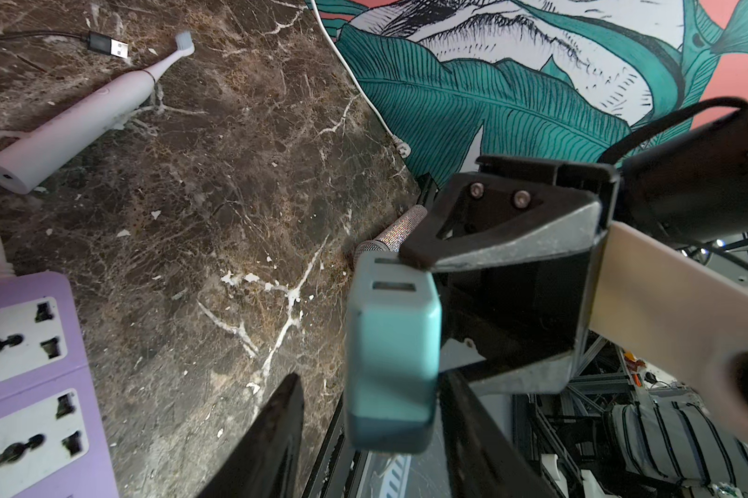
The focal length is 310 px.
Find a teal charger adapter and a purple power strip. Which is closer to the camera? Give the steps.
Teal charger adapter: at (390, 351), depth ≈ 7.8 cm
Purple power strip: at (13, 375), depth ≈ 15.9 cm
Depths: 7.8 < 15.9
Answer: teal charger adapter
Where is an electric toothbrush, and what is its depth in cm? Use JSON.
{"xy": [77, 129], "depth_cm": 22.4}
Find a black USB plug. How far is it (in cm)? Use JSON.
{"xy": [108, 45], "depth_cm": 27.6}
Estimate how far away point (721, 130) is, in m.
0.139
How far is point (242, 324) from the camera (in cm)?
29.0
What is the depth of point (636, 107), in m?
0.571
